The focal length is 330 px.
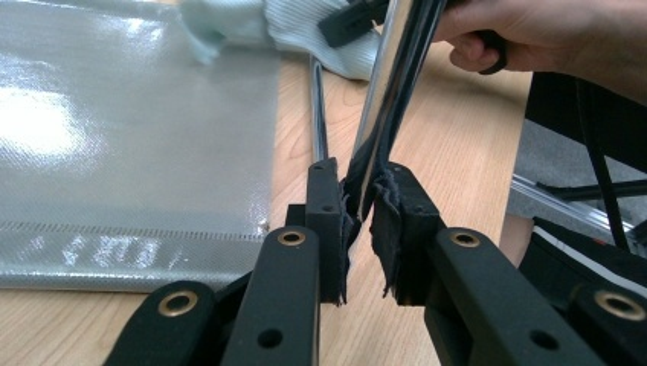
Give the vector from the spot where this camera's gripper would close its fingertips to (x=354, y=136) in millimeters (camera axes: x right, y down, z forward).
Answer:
(11, -33, 112)

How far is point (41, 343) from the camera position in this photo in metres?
0.116

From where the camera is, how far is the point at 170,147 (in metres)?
0.189

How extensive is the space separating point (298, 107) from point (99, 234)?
0.469 ft

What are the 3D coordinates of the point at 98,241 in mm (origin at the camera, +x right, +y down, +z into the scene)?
(-99, 26, 144)

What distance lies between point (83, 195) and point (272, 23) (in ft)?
0.583

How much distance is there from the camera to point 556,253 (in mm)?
276

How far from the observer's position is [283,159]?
0.648 ft

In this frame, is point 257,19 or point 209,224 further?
point 257,19

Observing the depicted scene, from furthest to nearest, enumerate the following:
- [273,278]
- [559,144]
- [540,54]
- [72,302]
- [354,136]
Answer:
[559,144]
[540,54]
[354,136]
[72,302]
[273,278]

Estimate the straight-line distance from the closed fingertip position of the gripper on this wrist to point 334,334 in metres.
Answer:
0.065

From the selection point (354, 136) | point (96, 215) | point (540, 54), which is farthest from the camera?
point (540, 54)

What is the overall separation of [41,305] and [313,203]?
0.119 m

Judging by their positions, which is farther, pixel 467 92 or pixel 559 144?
pixel 559 144

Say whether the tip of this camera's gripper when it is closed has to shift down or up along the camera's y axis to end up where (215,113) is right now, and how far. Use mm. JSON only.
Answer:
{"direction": "up", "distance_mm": 47}

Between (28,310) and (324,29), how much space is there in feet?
0.794

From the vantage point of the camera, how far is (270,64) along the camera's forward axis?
0.268 meters

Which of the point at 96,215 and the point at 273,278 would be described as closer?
the point at 273,278

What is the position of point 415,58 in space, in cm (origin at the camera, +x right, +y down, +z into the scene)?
(2.0, -2.8, 7.3)

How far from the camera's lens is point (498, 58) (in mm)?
259

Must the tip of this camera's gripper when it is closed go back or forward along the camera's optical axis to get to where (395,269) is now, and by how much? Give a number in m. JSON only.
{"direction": "back", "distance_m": 0.030}

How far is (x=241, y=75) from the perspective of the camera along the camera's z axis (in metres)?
0.250

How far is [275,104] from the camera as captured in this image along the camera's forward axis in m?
0.232

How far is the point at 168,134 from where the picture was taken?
194mm

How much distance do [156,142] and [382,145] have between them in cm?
15.2

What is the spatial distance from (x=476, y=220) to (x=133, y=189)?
0.612ft

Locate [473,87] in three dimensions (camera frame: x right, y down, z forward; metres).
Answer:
(0.137, -0.087, 0.300)
